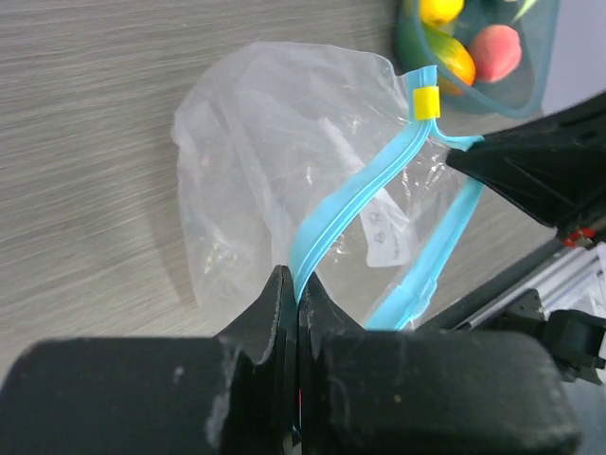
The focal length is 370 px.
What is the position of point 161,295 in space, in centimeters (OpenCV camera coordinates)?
(-14.1, 6.5, 36.7)

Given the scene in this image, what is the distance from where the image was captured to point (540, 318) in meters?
0.612

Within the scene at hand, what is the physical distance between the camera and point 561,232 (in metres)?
0.224

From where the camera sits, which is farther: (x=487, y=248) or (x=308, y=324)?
(x=487, y=248)

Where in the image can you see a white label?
(390, 237)

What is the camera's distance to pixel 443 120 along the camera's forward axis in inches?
21.44

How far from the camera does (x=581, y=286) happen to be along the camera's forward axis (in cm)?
68.7

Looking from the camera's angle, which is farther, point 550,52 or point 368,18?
point 550,52

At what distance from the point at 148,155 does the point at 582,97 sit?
0.697 metres

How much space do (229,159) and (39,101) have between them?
0.174 metres

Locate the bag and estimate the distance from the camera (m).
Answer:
(245, 171), 0.350 m

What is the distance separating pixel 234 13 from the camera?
1.343ft

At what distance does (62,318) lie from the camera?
33.0cm

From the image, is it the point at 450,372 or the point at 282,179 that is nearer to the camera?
the point at 450,372

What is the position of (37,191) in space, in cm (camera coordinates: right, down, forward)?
(-23.5, -3.3, 32.5)

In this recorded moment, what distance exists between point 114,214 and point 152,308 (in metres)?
0.098

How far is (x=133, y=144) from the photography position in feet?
1.183

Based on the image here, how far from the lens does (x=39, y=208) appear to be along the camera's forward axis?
325 millimetres

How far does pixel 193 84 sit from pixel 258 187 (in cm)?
13.8
